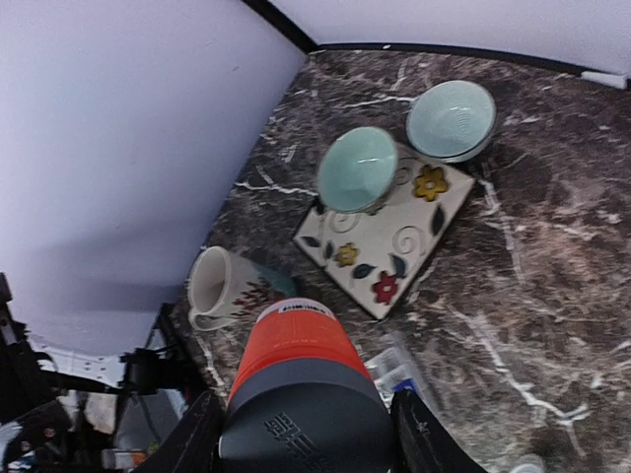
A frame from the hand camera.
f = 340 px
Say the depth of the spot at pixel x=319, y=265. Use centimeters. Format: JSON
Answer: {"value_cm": 47.1}
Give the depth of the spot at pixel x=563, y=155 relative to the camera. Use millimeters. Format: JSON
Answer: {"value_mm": 300}
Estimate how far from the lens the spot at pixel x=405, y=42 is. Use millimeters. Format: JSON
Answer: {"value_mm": 522}
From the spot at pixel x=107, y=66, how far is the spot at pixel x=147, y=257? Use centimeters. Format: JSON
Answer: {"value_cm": 42.1}
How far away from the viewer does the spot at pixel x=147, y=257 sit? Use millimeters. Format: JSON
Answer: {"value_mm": 709}
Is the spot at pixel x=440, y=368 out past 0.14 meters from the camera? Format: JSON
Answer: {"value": true}
